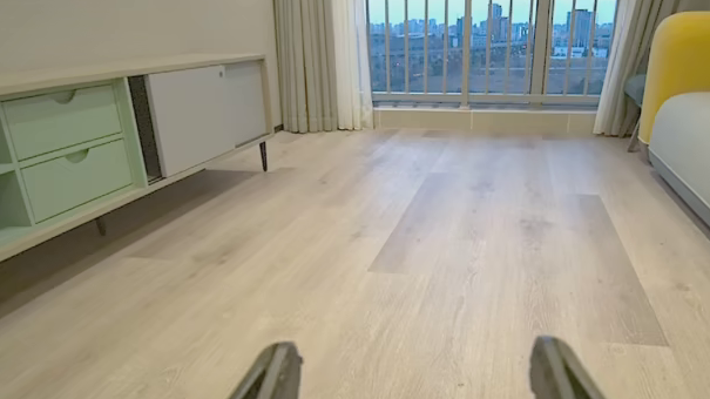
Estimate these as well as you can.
distance from camera to the spot at (692,234): 1.82 metres
the spot at (629,306) vs the spot at (681,147) closest: The spot at (629,306)
viewer distance to the spot at (386,221): 2.10 metres
the spot at (658,370) or the spot at (384,205) farther away: The spot at (384,205)
viewer distance to the spot at (579,200): 2.24 metres
